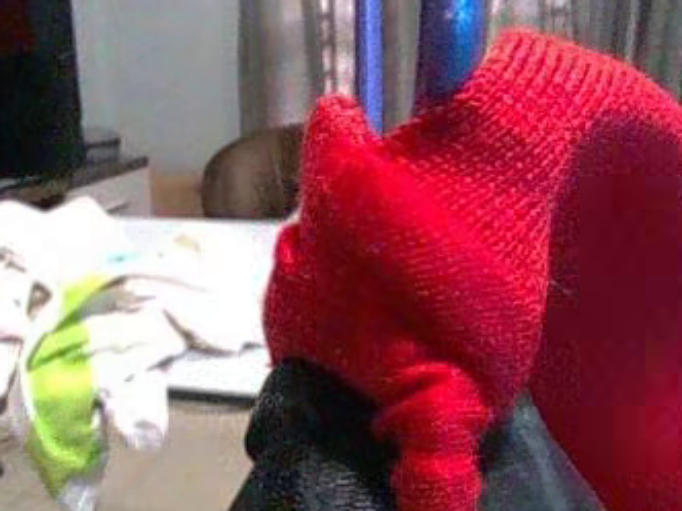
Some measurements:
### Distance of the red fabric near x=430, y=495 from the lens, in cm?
6.1 cm.

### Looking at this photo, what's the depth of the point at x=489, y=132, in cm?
7.0 cm.

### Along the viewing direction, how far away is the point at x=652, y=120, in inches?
3.2 in.

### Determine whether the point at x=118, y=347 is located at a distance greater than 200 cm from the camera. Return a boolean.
False

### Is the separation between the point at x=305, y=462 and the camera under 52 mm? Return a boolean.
False

